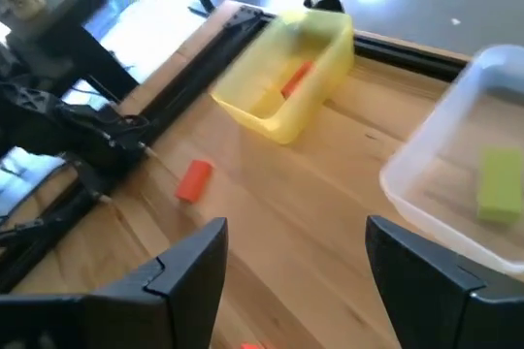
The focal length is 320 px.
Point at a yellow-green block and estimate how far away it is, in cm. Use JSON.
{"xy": [500, 195], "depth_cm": 27.0}
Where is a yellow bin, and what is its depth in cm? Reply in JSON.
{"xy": [306, 37], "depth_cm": 49.2}
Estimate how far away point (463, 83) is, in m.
0.309
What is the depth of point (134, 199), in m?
0.505
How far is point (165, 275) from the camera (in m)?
0.065
